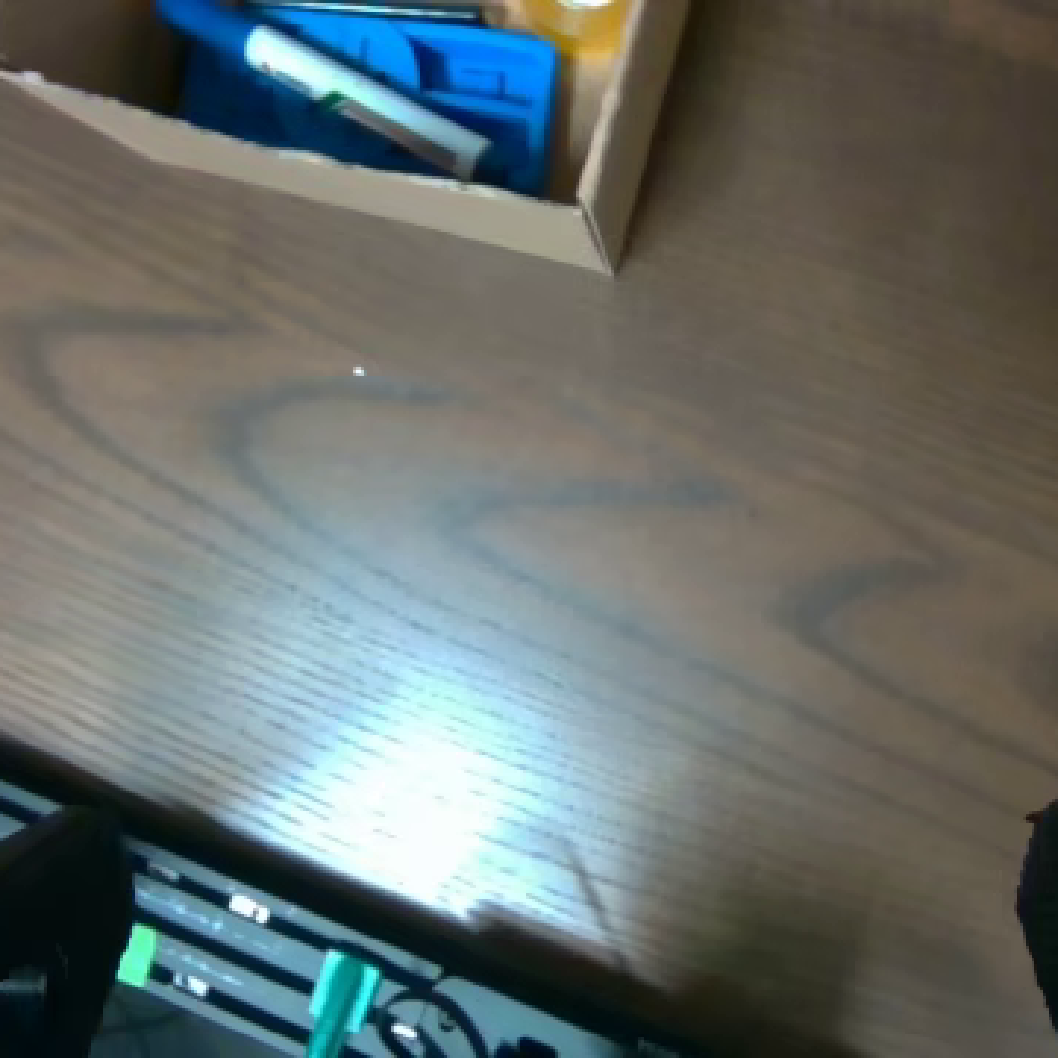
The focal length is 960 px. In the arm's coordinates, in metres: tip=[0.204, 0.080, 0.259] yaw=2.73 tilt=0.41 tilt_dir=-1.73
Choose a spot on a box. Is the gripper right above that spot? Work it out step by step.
Box: at (86, 54)
Where the gripper would land: (645, 590)
Error right in the picture ≈ -0.187 m
Error up in the picture ≈ 0.185 m
Picture right, in the arm's axes = (cos(yaw), sin(yaw)) = (cos(2.73), sin(2.73)) = (-0.916, 0.400)
Picture up, in the arm's axes = (-sin(yaw), cos(yaw)) = (-0.400, -0.916)
Move = error right · picture right + error up · picture up = -0.187 · (-0.916, 0.400) + 0.185 · (-0.400, -0.916) = (0.097, -0.244) m
New position = tip + move = (0.204, 0.080) + (0.097, -0.244) = (0.301, -0.164) m
Length of the move = √(0.097² + (-0.244)²) = 0.263 m
Lined up (within 0.02 m)? 0.263 ≥ 0.02, so no
